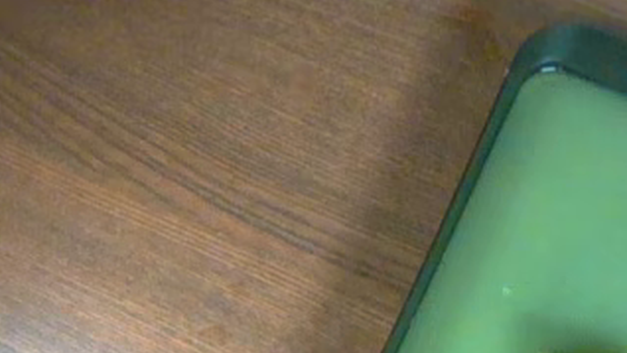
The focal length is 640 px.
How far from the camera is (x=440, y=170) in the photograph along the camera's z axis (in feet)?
1.04

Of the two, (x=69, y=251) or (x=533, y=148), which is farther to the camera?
(x=69, y=251)

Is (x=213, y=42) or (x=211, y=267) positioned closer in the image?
(x=211, y=267)

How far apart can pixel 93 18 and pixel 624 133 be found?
282mm

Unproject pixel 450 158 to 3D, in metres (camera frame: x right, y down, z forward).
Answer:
(0.067, -0.008, 0.317)

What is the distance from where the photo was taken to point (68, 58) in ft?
1.17

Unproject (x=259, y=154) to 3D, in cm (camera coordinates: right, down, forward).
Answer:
(-2.8, -1.1, 33.0)

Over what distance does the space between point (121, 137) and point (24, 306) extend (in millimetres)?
101

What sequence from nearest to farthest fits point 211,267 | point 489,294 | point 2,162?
1. point 489,294
2. point 211,267
3. point 2,162

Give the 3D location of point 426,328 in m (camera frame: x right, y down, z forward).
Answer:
(0.053, 0.071, 0.295)

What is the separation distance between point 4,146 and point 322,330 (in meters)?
0.20

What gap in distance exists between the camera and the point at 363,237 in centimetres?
31.3

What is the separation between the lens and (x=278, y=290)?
0.31 meters

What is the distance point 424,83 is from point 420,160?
0.04 metres

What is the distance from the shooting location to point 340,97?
33.2cm

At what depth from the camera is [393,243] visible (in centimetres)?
31.1

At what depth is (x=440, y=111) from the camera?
323 mm

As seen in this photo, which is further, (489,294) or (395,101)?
(395,101)

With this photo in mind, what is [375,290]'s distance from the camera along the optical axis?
0.31 meters

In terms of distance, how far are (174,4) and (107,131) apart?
0.255ft

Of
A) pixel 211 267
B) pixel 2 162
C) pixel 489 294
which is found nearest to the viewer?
pixel 489 294

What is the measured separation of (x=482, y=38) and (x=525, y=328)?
0.14m

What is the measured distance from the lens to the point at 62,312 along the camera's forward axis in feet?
1.06
